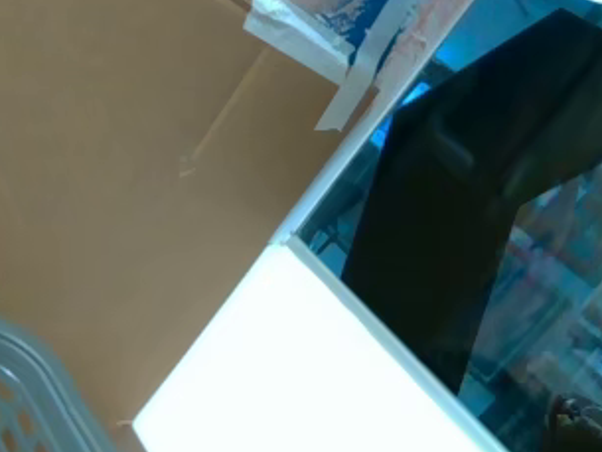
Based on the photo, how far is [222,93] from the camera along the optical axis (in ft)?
2.113

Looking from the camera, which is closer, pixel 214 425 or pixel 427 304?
pixel 427 304

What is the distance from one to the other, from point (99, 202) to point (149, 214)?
6.8 centimetres

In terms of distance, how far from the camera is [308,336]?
33.11 inches

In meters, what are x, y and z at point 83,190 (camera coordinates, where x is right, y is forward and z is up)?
(-0.211, 0.606, 0.034)

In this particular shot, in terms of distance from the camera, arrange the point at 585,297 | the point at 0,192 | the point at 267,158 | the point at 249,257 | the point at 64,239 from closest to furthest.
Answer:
1. the point at 0,192
2. the point at 64,239
3. the point at 585,297
4. the point at 267,158
5. the point at 249,257

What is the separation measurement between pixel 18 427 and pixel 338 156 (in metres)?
0.514

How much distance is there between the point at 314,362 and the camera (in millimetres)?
831

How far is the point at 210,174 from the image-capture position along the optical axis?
710mm

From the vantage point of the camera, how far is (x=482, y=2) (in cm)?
79.6

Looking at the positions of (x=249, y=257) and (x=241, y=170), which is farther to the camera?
(x=249, y=257)

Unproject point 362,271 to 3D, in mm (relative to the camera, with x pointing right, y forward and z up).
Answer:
(76, 834, -57)

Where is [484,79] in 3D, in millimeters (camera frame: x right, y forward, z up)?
(218, 782, 176)

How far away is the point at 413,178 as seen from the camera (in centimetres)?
81.3

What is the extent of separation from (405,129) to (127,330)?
43.5 cm

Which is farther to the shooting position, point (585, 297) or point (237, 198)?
point (237, 198)

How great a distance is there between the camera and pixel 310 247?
0.875 metres

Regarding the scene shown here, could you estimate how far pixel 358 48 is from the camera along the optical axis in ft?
2.422

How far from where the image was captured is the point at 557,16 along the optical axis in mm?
747

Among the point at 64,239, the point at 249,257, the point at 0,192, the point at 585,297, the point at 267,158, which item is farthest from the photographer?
the point at 249,257

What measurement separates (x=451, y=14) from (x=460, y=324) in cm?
38.1

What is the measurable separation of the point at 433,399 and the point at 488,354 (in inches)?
3.21

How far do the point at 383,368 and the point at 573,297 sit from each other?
228mm
